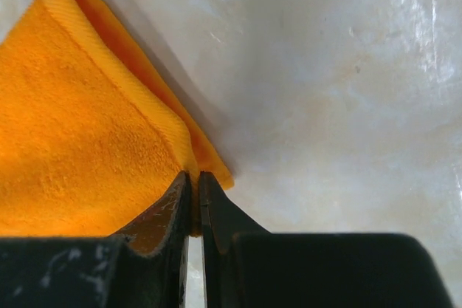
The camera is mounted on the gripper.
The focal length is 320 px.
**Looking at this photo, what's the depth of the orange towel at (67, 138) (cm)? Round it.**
About 17 cm.

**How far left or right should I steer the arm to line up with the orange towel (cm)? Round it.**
7 cm to the left.

